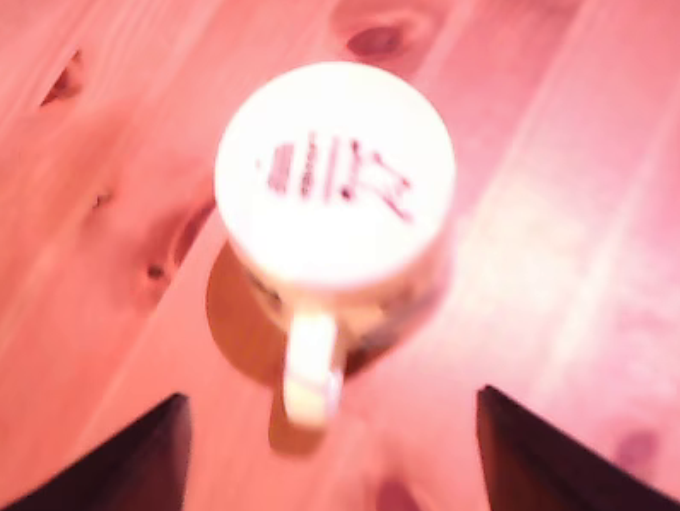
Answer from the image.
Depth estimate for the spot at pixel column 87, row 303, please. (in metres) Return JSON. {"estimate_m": 0.306}
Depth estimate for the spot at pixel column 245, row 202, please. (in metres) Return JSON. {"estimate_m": 0.228}
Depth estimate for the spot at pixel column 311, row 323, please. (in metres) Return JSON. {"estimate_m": 0.236}
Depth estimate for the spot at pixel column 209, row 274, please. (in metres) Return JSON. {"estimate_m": 0.306}
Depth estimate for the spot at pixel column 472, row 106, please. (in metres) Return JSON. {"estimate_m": 0.318}
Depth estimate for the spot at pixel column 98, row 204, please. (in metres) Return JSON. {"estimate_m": 0.319}
